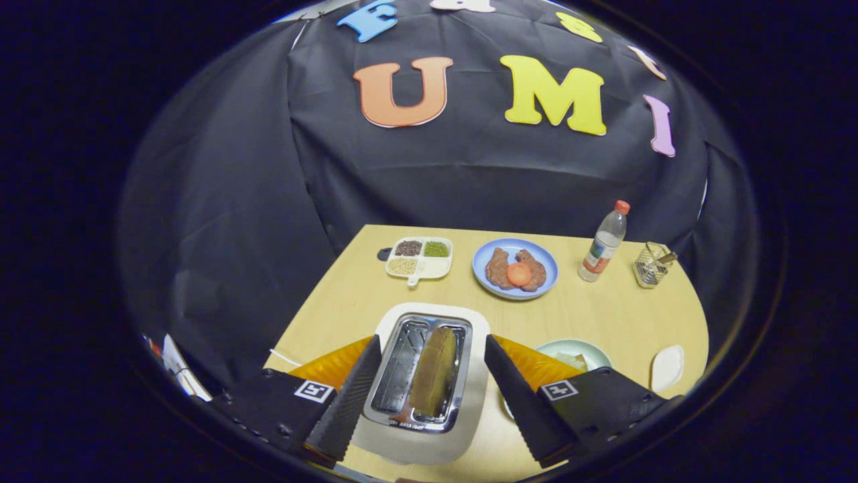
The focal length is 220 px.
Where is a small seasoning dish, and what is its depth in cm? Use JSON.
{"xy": [421, 253], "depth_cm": 55.0}
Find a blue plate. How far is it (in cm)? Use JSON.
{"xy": [511, 245], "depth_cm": 55.7}
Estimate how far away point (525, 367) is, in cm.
9.1
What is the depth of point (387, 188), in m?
0.718
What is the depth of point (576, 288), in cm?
43.2
